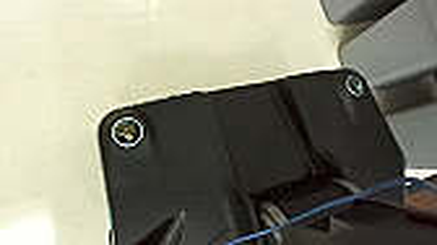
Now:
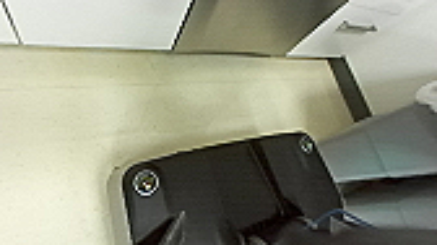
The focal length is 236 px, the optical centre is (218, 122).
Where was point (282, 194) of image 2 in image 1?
[315, 149]
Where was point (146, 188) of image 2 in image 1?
[128, 139]
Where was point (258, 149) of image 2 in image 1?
[285, 92]
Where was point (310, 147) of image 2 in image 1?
[361, 88]
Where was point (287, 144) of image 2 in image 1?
[327, 84]
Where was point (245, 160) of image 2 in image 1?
[267, 106]
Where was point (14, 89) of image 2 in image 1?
[1, 32]
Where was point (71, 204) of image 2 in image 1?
[73, 157]
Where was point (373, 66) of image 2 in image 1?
out of view
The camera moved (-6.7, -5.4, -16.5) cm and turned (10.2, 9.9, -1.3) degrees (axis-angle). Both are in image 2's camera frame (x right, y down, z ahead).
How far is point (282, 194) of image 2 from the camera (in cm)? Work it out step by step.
In image 1: (315, 149)
Lens distortion: small
With the camera's turn undone = (315, 149) rotated by (-10.2, -9.9, 1.3) degrees = (272, 192)
Shift in x = 272 - 282 = -10 px
Pixels from centre = 272 - 218 = 54 px
Depth = (focal length × move right - pixels from centre × move ahead) / shift = (236 × (-6.7) - 54 × (-16.5)) / (-10) = (-1581.2 - (-891)) / (-10) = -690.2 / (-10) = 69.0 cm
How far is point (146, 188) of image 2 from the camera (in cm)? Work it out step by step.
In image 1: (128, 139)
Lens distortion: small
With the camera's turn undone = (128, 139) rotated by (-10.2, -9.9, 1.3) degrees = (73, 183)
Shift in x = 73 - 146 = -73 px
Pixels from centre = 73 - 218 = -145 px
Depth = (focal length × move right - pixels from centre × move ahead) / shift = (236 × (-6.7) - (-145) × (-16.5)) / (-73) = (-1581.2 - 2392.5) / (-73) = -3973.7 / (-73) = 54.4 cm
